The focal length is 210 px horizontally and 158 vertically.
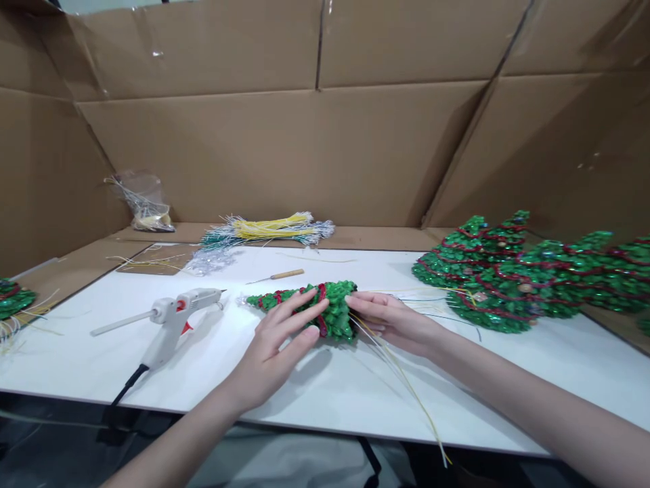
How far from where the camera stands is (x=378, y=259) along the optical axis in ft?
1.746

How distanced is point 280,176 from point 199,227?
1.100ft

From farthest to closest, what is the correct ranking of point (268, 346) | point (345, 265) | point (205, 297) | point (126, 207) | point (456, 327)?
point (126, 207), point (345, 265), point (456, 327), point (205, 297), point (268, 346)

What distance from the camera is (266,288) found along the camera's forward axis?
37.2 cm

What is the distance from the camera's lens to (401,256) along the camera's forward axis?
0.561 metres

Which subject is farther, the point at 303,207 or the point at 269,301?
the point at 303,207

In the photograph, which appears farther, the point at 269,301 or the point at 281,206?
the point at 281,206

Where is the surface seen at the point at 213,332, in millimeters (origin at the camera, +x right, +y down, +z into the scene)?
(-162, 173, 283)

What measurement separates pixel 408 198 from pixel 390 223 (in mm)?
102

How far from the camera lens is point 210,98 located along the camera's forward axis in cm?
44.3

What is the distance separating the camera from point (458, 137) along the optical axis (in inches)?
23.07

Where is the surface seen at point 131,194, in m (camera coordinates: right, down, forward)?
(-0.611, -0.212, 0.557)

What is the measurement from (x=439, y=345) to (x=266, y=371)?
0.596 ft

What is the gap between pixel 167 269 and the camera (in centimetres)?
39.9

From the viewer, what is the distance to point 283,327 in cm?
21.8

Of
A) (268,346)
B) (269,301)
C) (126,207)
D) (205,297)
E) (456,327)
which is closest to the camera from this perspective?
(268,346)

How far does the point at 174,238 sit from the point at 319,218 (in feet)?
1.445

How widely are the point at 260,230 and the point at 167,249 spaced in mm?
253

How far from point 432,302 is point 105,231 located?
0.844 meters

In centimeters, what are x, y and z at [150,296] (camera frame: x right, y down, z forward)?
(-31.4, 12.7, 32.7)

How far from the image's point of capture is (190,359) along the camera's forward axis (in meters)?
0.242

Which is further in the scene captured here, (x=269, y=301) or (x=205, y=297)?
(x=269, y=301)

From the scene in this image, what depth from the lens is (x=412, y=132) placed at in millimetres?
558
